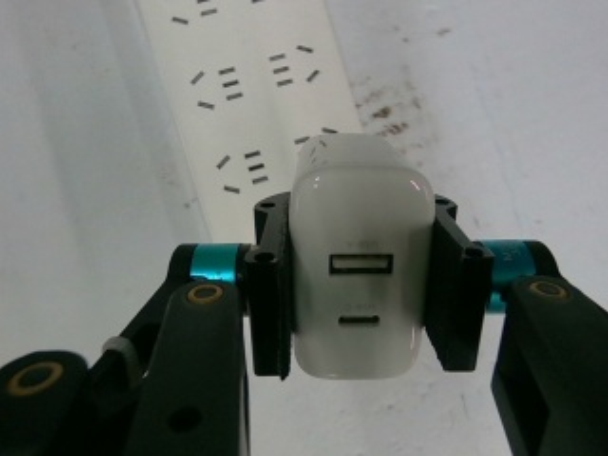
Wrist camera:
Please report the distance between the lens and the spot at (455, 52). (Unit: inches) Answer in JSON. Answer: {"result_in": 9.3}
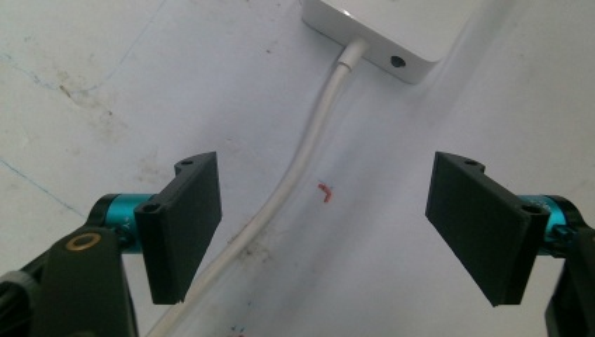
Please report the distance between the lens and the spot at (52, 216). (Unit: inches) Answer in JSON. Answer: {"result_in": 7.1}
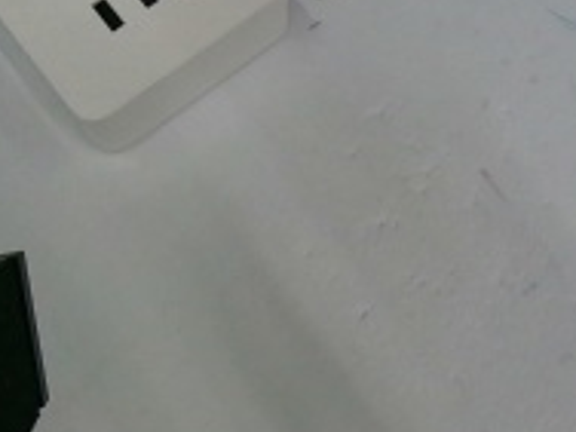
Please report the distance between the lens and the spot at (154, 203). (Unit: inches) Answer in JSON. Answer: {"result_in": 9.4}
